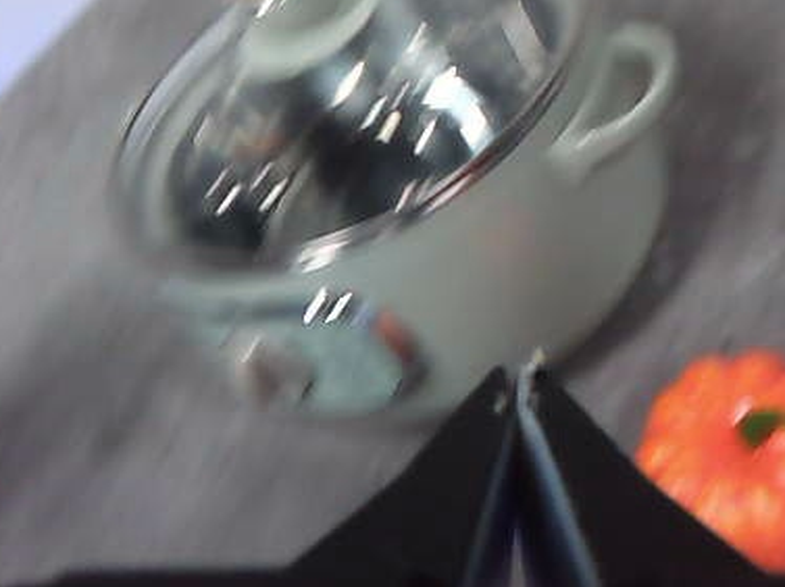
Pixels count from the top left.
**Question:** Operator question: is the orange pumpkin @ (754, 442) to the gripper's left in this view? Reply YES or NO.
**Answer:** NO

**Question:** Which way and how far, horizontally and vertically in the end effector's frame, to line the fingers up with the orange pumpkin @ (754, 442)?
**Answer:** right 8.3 centimeters, down 12.2 centimeters

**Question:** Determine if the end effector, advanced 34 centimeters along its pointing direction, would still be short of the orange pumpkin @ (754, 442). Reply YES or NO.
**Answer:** NO

